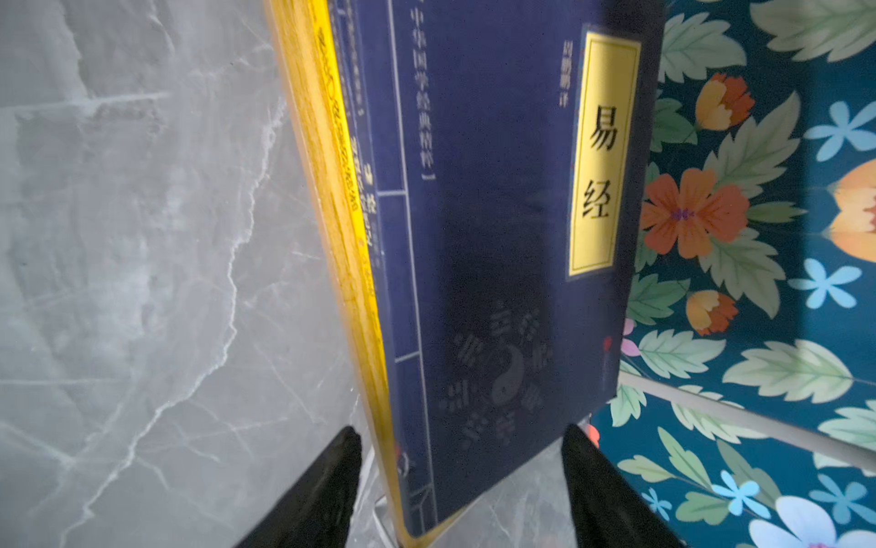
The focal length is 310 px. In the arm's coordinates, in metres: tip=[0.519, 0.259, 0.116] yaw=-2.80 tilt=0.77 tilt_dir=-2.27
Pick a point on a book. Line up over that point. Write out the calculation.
Book: pixel (472, 120)
Spot straight below the gripper: (420, 414)
Offset right in the image ≈ 0.015 m
Offset up in the image ≈ 0.093 m
Image right, in the arm's axes = (cos(yaw), sin(yaw)) = (cos(-2.80), sin(-2.80)) = (-0.942, -0.335)
Image up, in the arm's axes = (-sin(yaw), cos(yaw)) = (0.335, -0.942)
Move = offset right · image right + offset up · image up = 0.015 · (-0.942, -0.335) + 0.093 · (0.335, -0.942) = (0.017, -0.093) m
Target = tip + move = (0.519, 0.259) + (0.017, -0.093) = (0.536, 0.166) m
Distance to move = √(0.017² + (-0.093)²) = 0.095 m
Lined up already (within 0.02 m)? 0.095 ≥ 0.02, so no
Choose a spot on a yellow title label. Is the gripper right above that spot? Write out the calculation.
Yellow title label: pixel (609, 73)
Spot straight below the gripper: (420, 414)
Offset right in the image ≈ 0.077 m
Offset up in the image ≈ 0.119 m
Image right, in the arm's axes = (cos(yaw), sin(yaw)) = (cos(-2.80), sin(-2.80)) = (-0.942, -0.335)
Image up, in the arm's axes = (-sin(yaw), cos(yaw)) = (0.335, -0.942)
Move = offset right · image right + offset up · image up = 0.077 · (-0.942, -0.335) + 0.119 · (0.335, -0.942) = (-0.033, -0.138) m
Target = tip + move = (0.519, 0.259) + (-0.033, -0.138) = (0.486, 0.121) m
Distance to move = √((-0.033)² + (-0.138)²) = 0.142 m
Lined up (within 0.02 m)? 0.142 ≥ 0.02, so no
